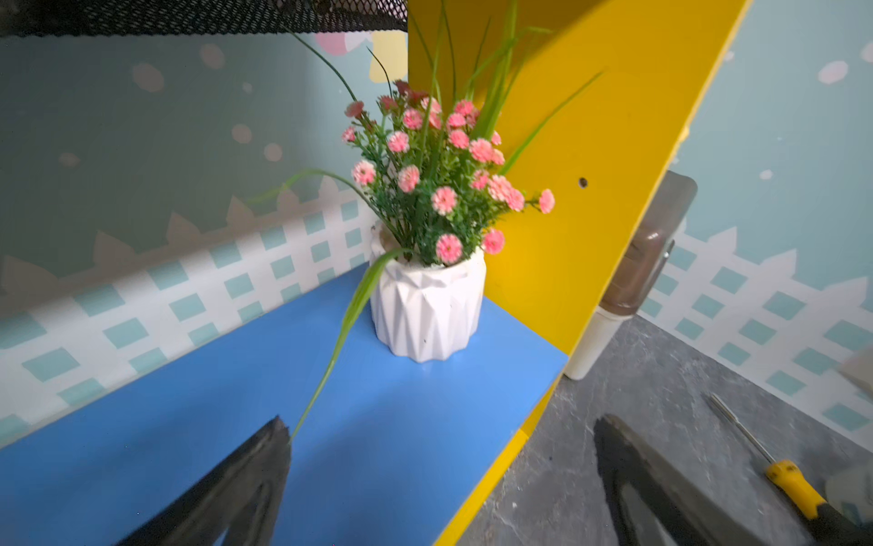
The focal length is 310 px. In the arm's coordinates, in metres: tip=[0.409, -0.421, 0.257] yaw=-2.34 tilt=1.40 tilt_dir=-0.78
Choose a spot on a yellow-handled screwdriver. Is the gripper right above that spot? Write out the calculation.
Yellow-handled screwdriver: at (794, 482)
Where the gripper would land: (428, 539)
Error right in the image ≈ 0.366 m
Error up in the image ≈ 0.076 m
Image right, in the arm's axes = (cos(yaw), sin(yaw)) = (cos(-2.34), sin(-2.34)) = (-0.696, -0.718)
Image up, in the arm's axes = (-sin(yaw), cos(yaw)) = (0.718, -0.696)
Move = error right · image right + error up · image up = 0.366 · (-0.696, -0.718) + 0.076 · (0.718, -0.696) = (-0.200, -0.316) m
Goal = tip + move = (0.409, -0.421) + (-0.200, -0.316) = (0.209, -0.737) m
Length of the move = √((-0.200)² + (-0.316)²) = 0.374 m
Lined up (within 0.02 m)? 0.374 ≥ 0.02, so no
